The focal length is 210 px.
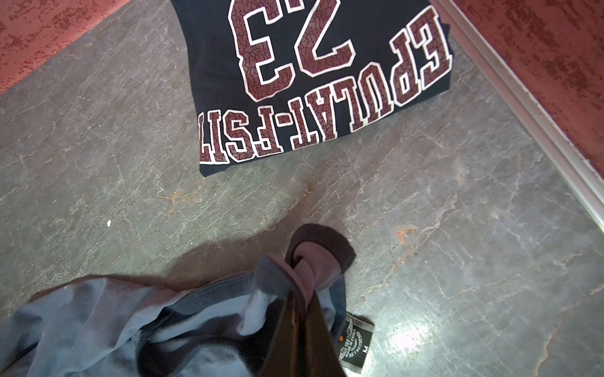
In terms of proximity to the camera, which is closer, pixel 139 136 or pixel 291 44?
pixel 291 44

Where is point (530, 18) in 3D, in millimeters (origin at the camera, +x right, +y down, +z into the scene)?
(224, -149, 203)

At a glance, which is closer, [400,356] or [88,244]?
[400,356]

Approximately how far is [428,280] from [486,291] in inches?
1.80

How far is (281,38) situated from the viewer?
8.75 inches

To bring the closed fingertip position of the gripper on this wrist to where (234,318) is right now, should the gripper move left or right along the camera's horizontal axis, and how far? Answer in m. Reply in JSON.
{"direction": "left", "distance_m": 0.063}

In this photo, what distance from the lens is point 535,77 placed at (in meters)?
0.208

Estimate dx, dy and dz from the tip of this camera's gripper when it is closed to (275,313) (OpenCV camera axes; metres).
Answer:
(-0.018, 0.052, 0.084)

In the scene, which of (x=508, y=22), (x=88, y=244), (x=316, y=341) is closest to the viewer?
(x=316, y=341)

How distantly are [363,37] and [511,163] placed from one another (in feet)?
0.578

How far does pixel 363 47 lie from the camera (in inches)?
7.93

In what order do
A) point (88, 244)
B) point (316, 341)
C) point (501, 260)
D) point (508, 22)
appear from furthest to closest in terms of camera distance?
point (88, 244) > point (508, 22) > point (501, 260) > point (316, 341)

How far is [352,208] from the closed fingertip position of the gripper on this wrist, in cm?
13.5

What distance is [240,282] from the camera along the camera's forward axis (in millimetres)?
211

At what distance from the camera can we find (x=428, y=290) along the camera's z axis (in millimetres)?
192

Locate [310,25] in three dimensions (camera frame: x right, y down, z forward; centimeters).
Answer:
(1.3, -15.3, 21.8)

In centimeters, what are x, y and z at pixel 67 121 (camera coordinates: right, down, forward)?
(-33.4, -8.4, 30.5)

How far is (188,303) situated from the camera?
0.710 feet

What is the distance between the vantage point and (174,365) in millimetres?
215

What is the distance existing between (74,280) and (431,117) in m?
0.453

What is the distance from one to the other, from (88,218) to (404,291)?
0.380 m

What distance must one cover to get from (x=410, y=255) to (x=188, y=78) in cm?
32.4

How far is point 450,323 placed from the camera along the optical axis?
18.5 centimetres

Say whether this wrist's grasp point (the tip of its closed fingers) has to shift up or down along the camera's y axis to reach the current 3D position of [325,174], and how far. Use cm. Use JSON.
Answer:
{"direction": "up", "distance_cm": 5.9}

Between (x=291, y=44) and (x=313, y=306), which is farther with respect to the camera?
(x=291, y=44)

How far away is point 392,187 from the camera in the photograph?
210 millimetres

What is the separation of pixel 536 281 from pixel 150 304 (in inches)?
14.35
